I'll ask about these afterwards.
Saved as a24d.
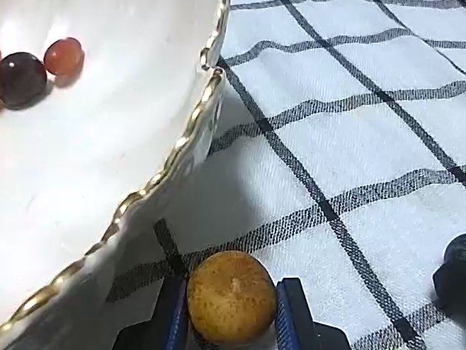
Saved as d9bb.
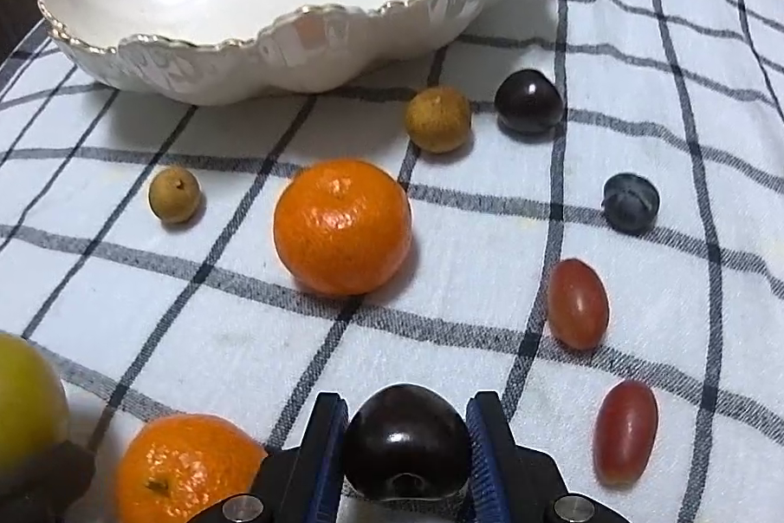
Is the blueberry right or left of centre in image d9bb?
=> Right
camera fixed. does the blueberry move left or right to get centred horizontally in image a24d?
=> Right
